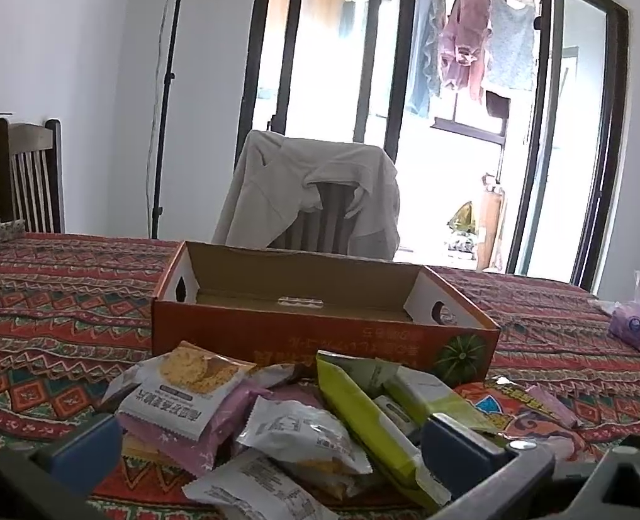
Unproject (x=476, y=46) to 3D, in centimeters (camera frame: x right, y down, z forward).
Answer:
(106.6, -143.4, 280.1)

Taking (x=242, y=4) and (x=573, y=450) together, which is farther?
(x=242, y=4)

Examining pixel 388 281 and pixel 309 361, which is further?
pixel 388 281

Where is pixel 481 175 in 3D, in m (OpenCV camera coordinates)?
(1.497, -0.792, 4.151)

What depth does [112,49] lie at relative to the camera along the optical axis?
171.6cm

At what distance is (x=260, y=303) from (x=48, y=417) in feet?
1.11

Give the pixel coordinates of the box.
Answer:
(315, 311)

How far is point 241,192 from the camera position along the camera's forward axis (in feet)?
4.62

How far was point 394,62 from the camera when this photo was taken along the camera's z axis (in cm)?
223.1

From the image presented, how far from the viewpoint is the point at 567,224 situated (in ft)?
9.17

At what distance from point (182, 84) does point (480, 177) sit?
3.04 meters

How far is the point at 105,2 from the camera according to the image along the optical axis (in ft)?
4.88

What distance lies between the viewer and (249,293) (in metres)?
0.61

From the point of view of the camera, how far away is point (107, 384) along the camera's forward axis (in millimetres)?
359

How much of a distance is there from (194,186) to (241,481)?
6.360 feet

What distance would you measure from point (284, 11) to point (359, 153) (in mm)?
1137

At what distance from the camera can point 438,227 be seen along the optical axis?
413.6 centimetres

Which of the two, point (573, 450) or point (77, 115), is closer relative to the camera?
point (573, 450)
